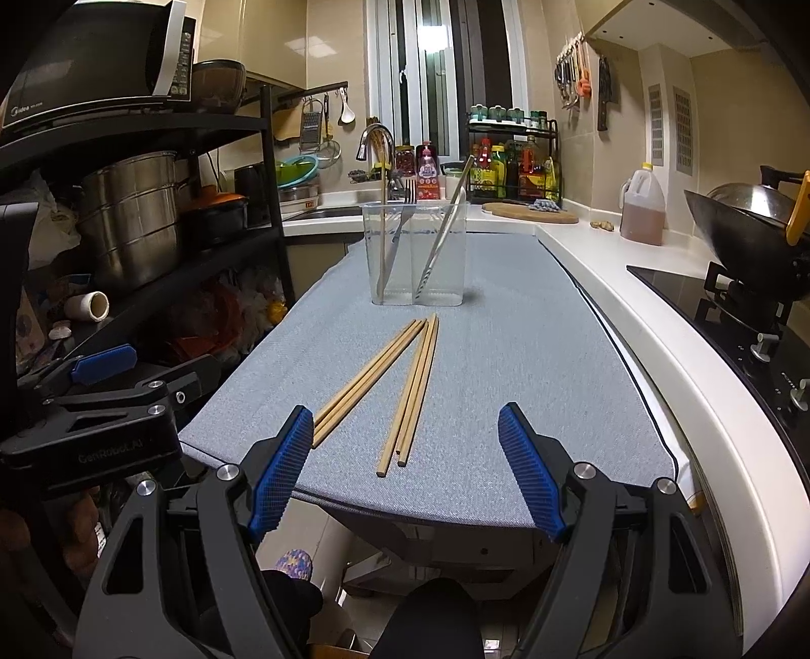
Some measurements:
Operator: To reach the holder @ 415,254 in this image, which way should the chopsticks @ 415,390 go vertically?
Robot: Up
Operator: The oil jug @ 643,207 is the target. Does the holder @ 415,254 need to go farther from the camera or closer to it to reach it? Answer with one word.
Robot: Farther
Operator: Based on the photo, is the holder @ 415,254 too wide to grip with fingers that open to 20 cm?
Robot: Nope
